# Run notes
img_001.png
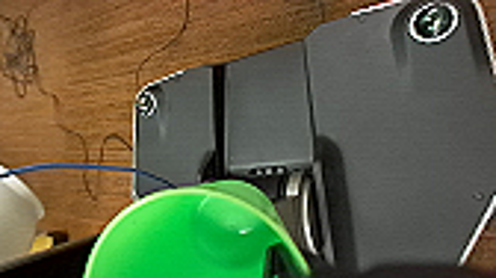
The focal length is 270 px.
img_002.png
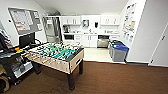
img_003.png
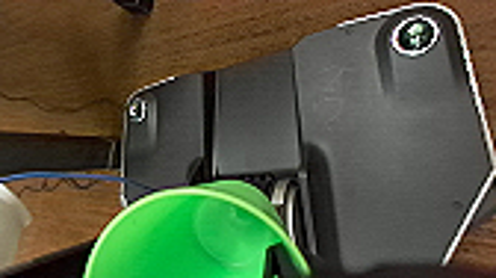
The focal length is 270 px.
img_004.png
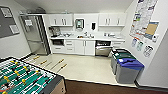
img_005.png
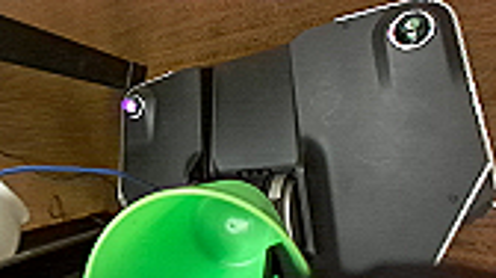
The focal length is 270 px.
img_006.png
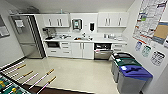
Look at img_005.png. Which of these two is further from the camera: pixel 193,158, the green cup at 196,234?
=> Pixel 193,158
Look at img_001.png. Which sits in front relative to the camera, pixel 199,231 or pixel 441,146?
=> Pixel 199,231
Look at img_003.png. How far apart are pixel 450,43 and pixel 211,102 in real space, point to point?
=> 40.3 cm
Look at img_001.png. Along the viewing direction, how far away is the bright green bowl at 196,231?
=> 17.1 cm
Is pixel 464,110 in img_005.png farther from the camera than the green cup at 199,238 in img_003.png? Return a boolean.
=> True
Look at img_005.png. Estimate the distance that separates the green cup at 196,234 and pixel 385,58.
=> 36.5 cm
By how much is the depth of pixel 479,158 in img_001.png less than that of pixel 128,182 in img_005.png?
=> 26.9 cm
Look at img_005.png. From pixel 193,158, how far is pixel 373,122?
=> 32.3 cm
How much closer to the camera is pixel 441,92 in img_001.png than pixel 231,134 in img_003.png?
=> 18.5 cm
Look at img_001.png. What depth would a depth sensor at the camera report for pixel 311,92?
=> 42.5 cm
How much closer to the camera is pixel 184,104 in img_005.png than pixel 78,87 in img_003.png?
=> 37.1 cm
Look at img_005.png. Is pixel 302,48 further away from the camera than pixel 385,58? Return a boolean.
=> True
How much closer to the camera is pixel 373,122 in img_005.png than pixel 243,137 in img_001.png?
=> 14.2 cm
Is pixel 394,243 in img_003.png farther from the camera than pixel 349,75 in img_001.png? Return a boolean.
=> False
